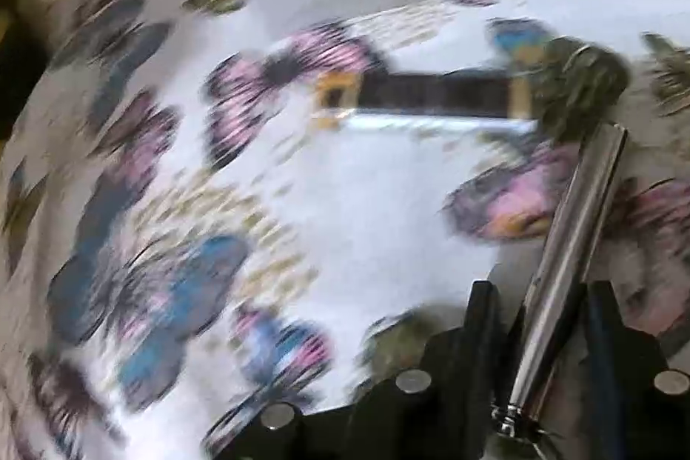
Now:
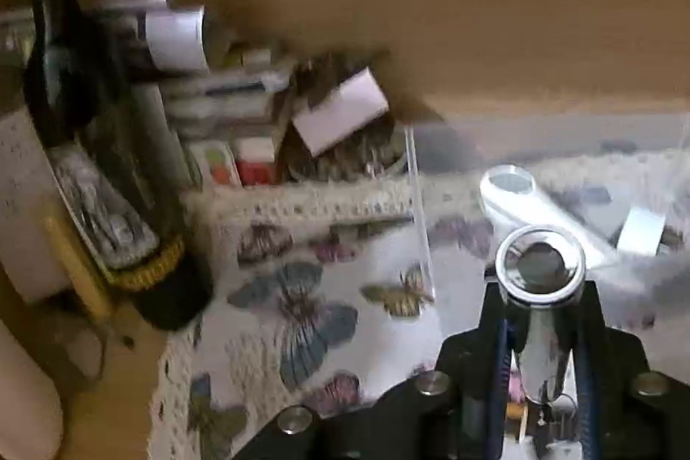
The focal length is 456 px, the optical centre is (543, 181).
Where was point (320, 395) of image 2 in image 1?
[116, 128]
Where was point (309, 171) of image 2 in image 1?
out of view
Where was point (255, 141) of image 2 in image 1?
out of view
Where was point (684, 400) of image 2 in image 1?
on the gripper
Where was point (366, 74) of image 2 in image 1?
out of view
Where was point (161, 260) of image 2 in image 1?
out of view
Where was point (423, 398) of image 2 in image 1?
on the gripper
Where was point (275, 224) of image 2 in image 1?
out of view
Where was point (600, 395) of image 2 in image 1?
on the gripper
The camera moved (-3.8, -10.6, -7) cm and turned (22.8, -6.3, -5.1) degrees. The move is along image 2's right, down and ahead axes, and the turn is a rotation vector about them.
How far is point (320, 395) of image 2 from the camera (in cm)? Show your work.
In image 1: (116, 128)
Lens distortion: too large to triangulate
Depth ≈ 21.9 cm
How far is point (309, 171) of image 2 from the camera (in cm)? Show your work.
In image 1: out of view, so can't triangulate
Depth ≈ 31.4 cm
